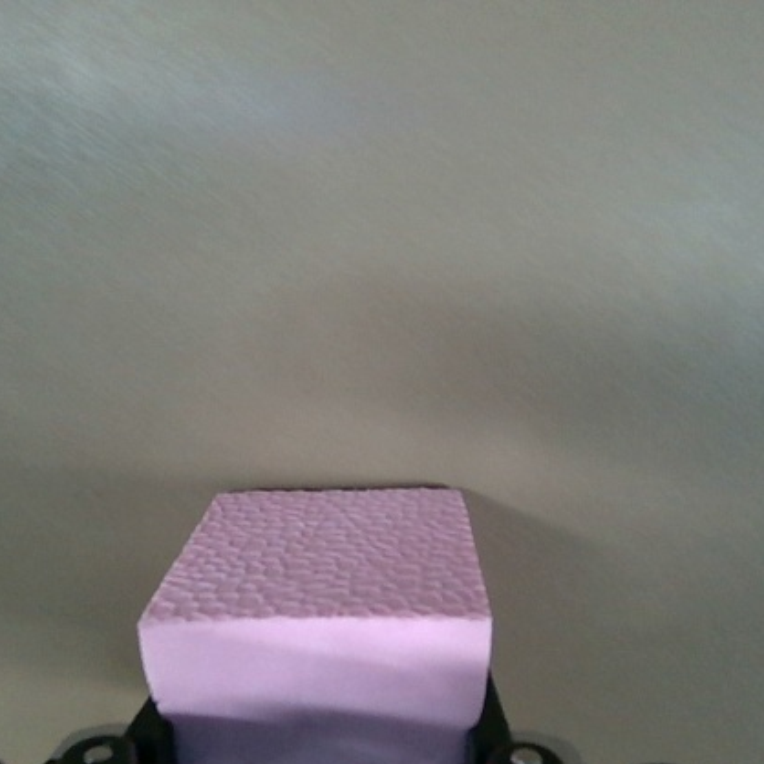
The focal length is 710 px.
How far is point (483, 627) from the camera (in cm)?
11.8
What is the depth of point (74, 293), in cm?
16.4
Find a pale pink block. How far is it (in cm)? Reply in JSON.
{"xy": [315, 631], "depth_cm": 11.7}
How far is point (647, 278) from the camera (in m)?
0.160
